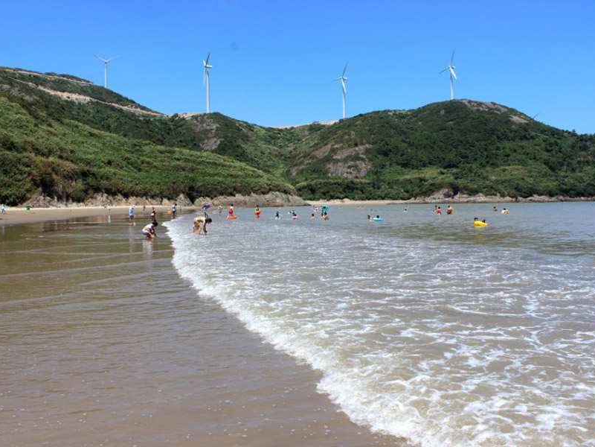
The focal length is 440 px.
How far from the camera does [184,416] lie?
411 centimetres

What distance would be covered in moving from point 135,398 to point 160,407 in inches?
13.8

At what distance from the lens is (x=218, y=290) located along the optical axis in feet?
33.2

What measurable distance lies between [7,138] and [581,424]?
73934mm

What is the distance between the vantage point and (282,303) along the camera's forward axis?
29.5ft

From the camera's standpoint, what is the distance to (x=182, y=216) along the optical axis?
56.4 m

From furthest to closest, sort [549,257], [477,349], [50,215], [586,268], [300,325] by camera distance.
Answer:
[50,215], [549,257], [586,268], [300,325], [477,349]

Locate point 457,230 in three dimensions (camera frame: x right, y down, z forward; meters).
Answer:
(10.75, 0.48, 30.18)

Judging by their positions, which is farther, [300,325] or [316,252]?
[316,252]

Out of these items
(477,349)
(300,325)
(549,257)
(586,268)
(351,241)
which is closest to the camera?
(477,349)

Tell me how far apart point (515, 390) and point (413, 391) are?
3.55ft

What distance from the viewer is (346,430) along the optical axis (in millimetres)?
3961

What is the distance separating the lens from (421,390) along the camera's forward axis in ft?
15.8

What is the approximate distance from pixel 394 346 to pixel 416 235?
68.1 ft

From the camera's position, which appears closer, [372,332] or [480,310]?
[372,332]

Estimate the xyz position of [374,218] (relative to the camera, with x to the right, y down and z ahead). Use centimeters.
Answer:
(822, -50, 4785)

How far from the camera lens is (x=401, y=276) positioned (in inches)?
475

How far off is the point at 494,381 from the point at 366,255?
465 inches

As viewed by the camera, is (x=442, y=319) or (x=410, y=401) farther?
(x=442, y=319)

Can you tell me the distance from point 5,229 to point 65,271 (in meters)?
21.4

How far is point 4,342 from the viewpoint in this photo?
6161 mm

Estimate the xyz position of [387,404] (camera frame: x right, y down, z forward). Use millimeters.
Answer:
(903, 1808, 4480)

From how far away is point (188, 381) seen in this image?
4.89 metres
